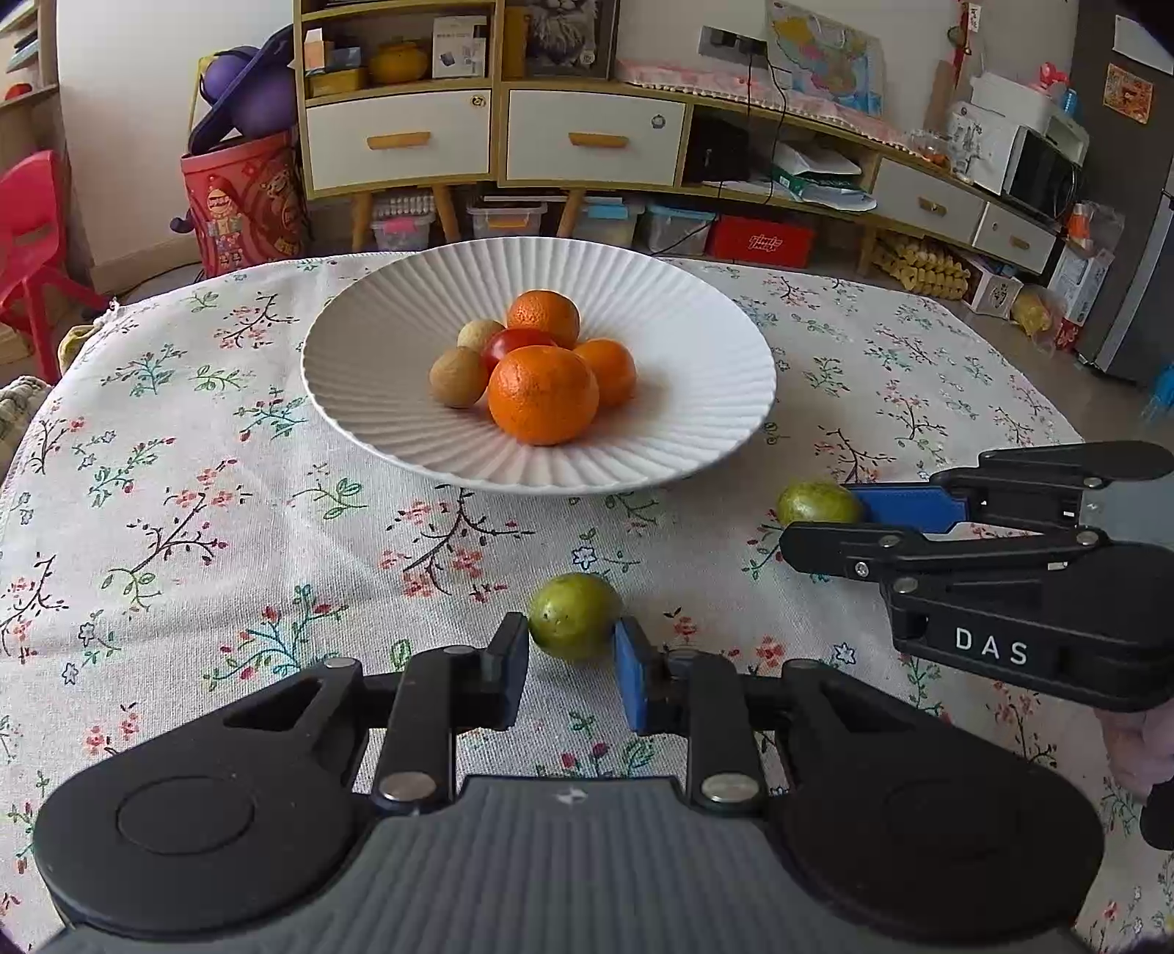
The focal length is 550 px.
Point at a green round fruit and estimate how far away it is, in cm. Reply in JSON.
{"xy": [577, 610], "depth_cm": 14.9}
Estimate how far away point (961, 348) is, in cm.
38.8
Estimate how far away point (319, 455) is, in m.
0.216
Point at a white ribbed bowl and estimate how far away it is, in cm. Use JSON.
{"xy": [373, 346], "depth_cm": 23.5}
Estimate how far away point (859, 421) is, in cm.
28.0
